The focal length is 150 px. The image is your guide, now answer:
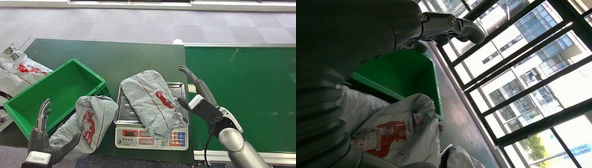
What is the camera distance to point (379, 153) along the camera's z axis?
0.740ft

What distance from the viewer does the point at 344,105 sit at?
0.738ft
